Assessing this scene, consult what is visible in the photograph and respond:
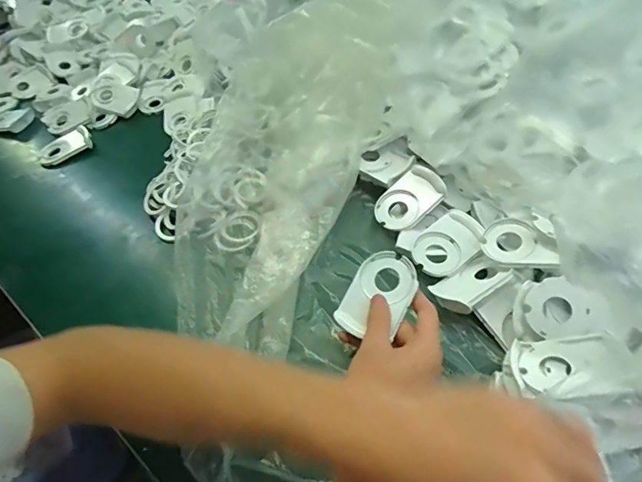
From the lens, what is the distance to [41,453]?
1.10 meters

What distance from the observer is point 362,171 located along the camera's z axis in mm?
539

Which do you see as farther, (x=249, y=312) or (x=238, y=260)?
(x=238, y=260)

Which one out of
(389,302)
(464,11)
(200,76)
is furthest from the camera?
(200,76)

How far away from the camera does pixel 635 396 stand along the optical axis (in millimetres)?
313

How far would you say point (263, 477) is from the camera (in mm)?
342

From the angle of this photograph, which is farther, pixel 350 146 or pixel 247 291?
pixel 350 146

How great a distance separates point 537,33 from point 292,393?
550 millimetres

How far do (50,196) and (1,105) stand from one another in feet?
1.06

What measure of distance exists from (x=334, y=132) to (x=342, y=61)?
0.310 feet

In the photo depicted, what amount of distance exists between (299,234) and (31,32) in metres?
0.79

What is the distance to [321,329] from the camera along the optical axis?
0.43 meters

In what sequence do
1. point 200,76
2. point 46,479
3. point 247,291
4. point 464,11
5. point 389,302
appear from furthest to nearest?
point 46,479, point 200,76, point 464,11, point 247,291, point 389,302

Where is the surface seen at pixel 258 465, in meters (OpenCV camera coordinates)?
(-0.051, 0.183, 0.347)

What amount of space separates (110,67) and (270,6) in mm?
323

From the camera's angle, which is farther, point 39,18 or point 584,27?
point 39,18

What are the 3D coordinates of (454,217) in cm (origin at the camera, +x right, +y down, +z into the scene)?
(15.0, -2.6, 48.2)

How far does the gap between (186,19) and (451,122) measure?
600 mm

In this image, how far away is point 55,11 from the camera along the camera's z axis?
901 mm

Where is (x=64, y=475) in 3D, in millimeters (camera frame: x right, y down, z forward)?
(-589, 540, 984)

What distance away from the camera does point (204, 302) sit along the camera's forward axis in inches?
17.95

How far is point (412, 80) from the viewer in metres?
0.58

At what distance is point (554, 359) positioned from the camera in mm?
363
